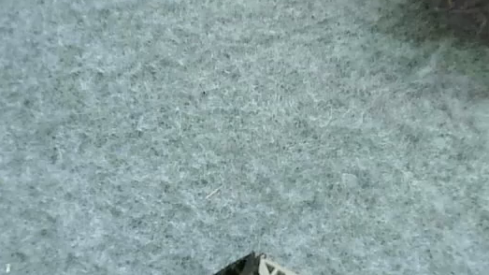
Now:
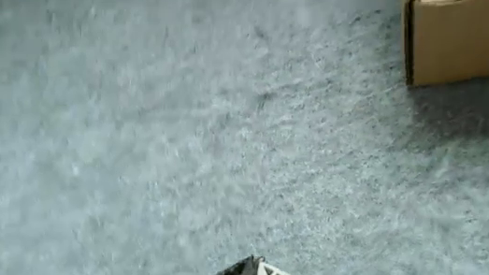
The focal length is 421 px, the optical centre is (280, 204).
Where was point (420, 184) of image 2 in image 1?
[398, 80]
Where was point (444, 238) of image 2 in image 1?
[409, 150]
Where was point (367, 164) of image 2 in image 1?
[342, 41]
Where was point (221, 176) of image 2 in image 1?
[147, 10]
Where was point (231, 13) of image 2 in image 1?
out of view
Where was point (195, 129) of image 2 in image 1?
out of view
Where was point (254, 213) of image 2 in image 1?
[186, 71]
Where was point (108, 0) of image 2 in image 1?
out of view
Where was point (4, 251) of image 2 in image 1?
out of view
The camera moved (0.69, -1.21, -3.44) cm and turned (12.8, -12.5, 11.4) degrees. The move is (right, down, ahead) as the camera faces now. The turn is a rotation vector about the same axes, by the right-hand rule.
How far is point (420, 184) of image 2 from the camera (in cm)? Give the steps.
Same point in image 1: (398, 80)
Lens distortion: small
Corrected for the turn = (398, 80) rotated by (-12.8, 12.5, -11.4) degrees = (477, 141)
Shift in x = 477 - 420 = 57 px
Pixels from centre = 477 - 280 = 197 px
Depth = (focal length · move right - pixels from centre · move ahead) / shift = (421 · 0.69 - 197 · (-3.44)) / 57 = (290.49 - (-677.68)) / 57 = 968.17 / 57 = 17.0 cm
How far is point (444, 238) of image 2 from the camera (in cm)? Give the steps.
Same point in image 1: (409, 150)
Lens distortion: small
Corrected for the turn = (409, 150) rotated by (-12.8, 12.5, -11.4) degrees = (511, 207)
Shift in x = 511 - 444 = 67 px
Pixels from centre = 511 - 280 = 231 px
Depth = (focal length · move right - pixels from centre · move ahead) / shift = (421 · 0.69 - 231 · (-3.44)) / 67 = (290.49 - (-794.64)) / 67 = 1085.13 / 67 = 16.2 cm
